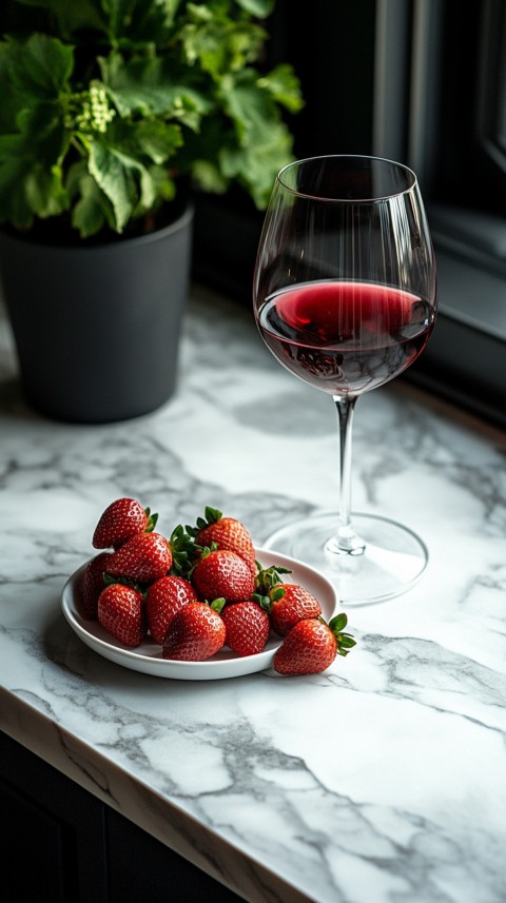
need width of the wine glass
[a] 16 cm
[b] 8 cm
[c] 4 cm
b
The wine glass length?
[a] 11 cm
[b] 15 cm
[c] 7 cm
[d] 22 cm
d
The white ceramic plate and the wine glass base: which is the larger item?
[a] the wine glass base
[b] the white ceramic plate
b
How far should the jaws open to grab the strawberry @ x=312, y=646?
3 cm
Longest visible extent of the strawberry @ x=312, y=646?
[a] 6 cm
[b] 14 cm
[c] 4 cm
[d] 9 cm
c
